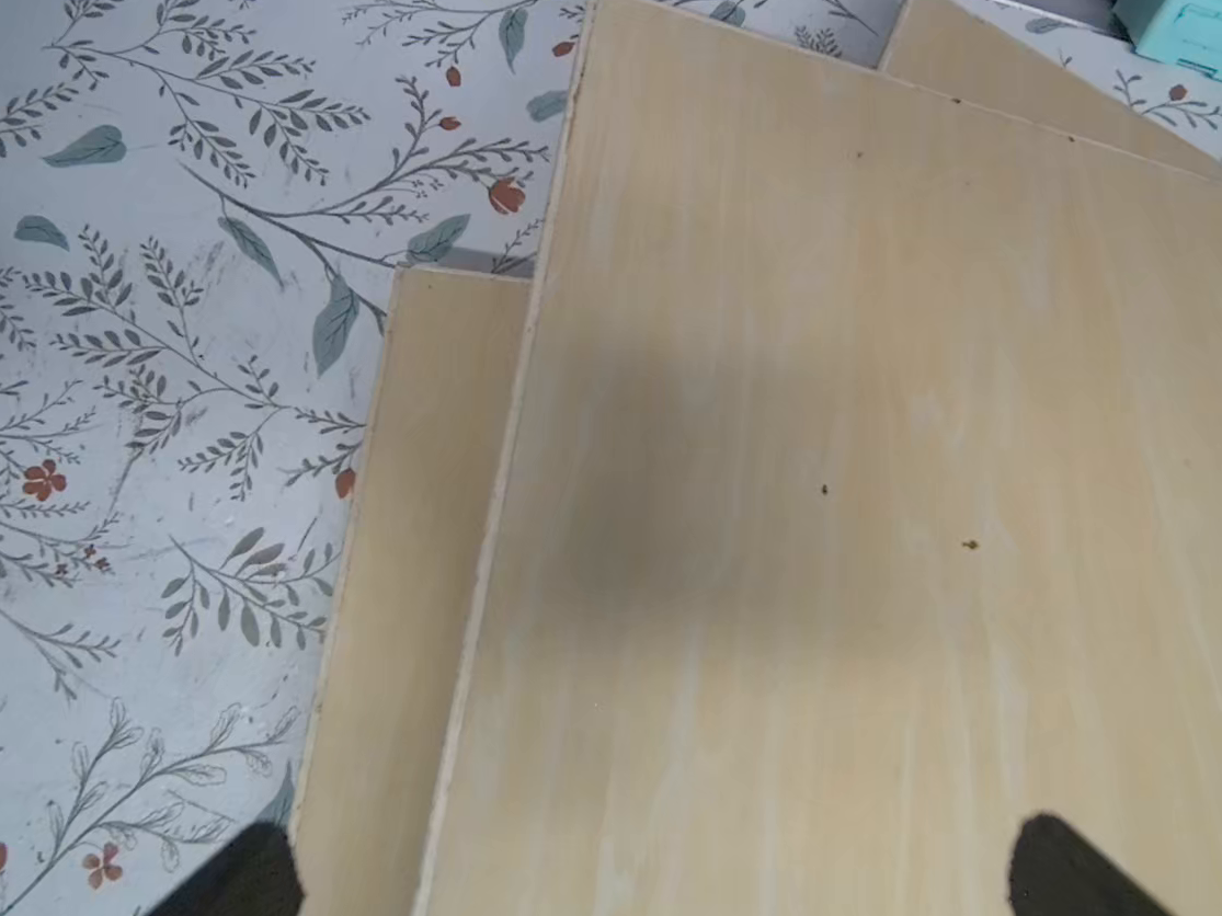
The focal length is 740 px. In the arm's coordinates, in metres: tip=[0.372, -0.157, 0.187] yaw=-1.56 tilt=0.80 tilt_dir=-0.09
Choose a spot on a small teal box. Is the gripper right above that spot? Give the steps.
Small teal box: at (1203, 20)
Where the gripper would land: (613, 790)
Error right in the image: about 0.274 m
Error up in the image: about 0.298 m
Image right, in the arm's axes = (cos(yaw), sin(yaw)) = (cos(-1.56), sin(-1.56)) = (0.011, -1.000)
Image up, in the arm's axes = (-sin(yaw), cos(yaw)) = (1.000, 0.011)
Move = error right * image right + error up * image up = 0.274 * (0.011, -1.000) + 0.298 * (1.000, 0.011) = (0.301, -0.271) m
Goal = tip + move = (0.372, -0.157) + (0.301, -0.271) = (0.673, -0.428) m
Length of the move = sqrt(0.301^2 + (-0.271)^2) = 0.405 m
Lined up (within 0.02 m)? 0.405 >= 0.02, so no
